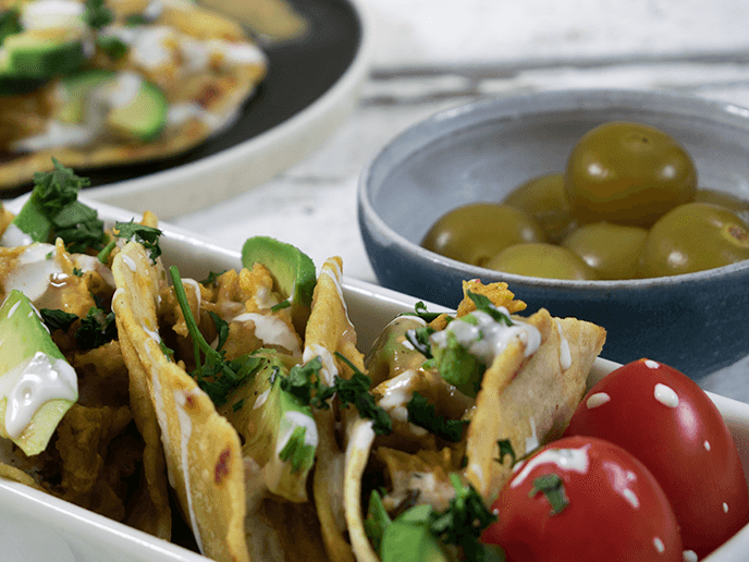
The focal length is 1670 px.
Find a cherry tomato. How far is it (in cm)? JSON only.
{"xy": [580, 548], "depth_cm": 28.5}
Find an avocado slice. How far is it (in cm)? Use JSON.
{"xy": [24, 376], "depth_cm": 31.4}
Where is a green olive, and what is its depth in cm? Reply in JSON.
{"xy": [627, 175], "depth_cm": 41.0}
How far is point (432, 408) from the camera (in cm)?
31.0
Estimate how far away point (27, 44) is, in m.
0.53
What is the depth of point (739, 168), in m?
0.44
